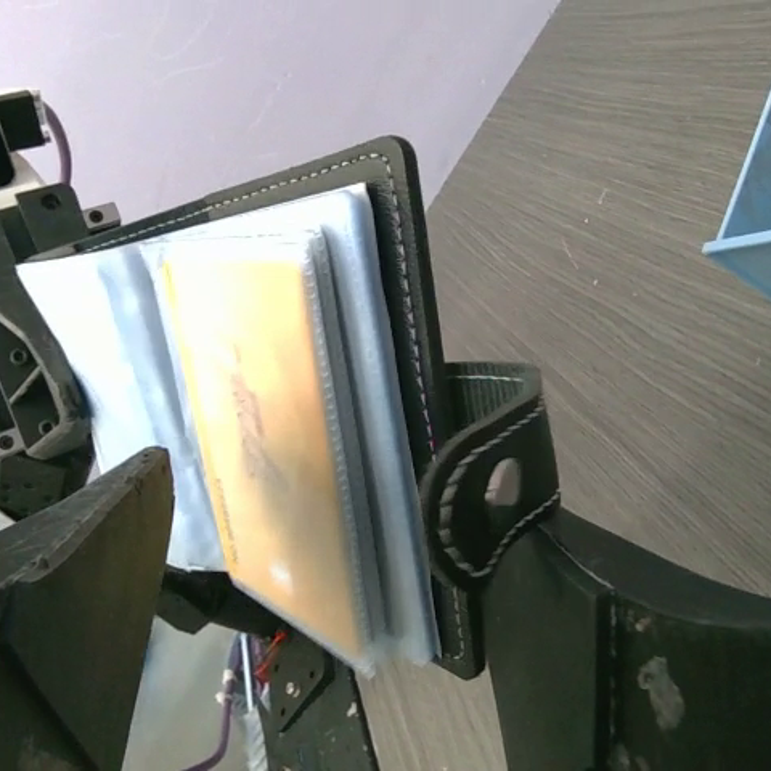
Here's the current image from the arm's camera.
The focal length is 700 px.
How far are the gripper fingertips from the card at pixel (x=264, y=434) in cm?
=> The separation between the fingertips and the card at pixel (x=264, y=434) measures 1.3 centimeters.
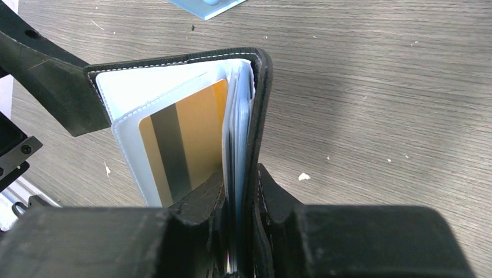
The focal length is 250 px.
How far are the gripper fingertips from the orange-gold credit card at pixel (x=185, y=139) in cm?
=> The separation between the fingertips and the orange-gold credit card at pixel (x=185, y=139) measures 4.4 centimeters.
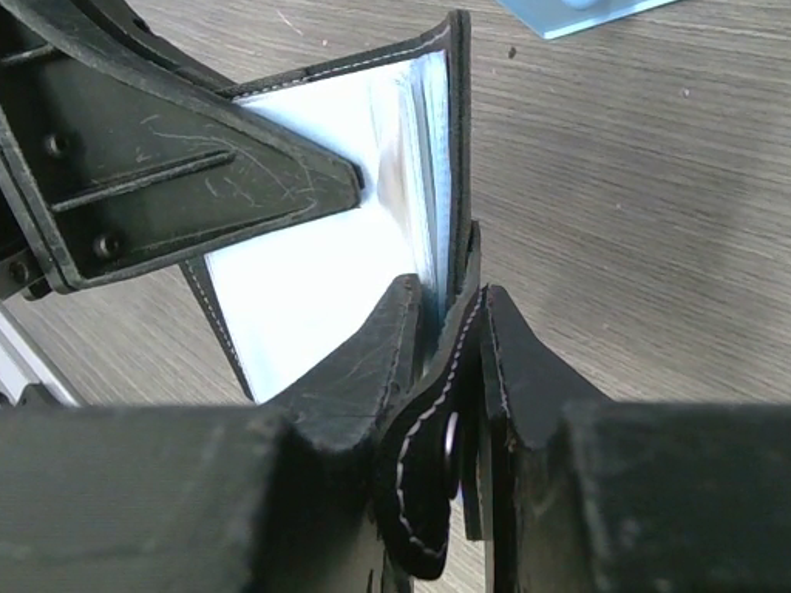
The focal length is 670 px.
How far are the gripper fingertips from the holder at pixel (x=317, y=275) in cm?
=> The separation between the fingertips and the holder at pixel (x=317, y=275) measures 6.0 centimeters.
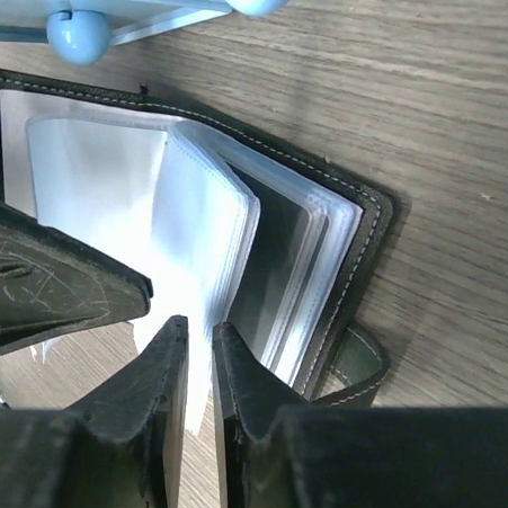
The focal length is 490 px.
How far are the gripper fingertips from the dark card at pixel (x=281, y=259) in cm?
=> The separation between the fingertips and the dark card at pixel (x=281, y=259) measures 3.2 centimeters.
